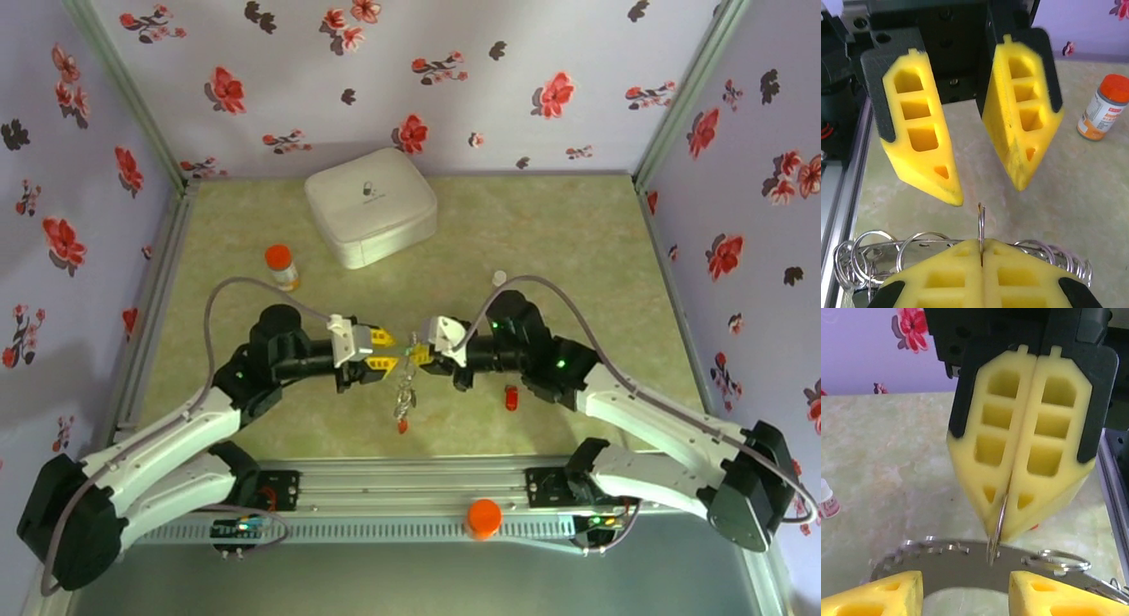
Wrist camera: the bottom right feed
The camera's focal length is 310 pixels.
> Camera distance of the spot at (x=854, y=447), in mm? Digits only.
555
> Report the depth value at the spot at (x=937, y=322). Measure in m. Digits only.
0.133
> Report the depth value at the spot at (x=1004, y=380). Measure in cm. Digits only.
11.3
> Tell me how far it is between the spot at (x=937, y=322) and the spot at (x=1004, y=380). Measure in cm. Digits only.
4.5
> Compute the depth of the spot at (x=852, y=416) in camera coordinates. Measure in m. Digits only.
0.655
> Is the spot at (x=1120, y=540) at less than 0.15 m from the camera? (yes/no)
No.
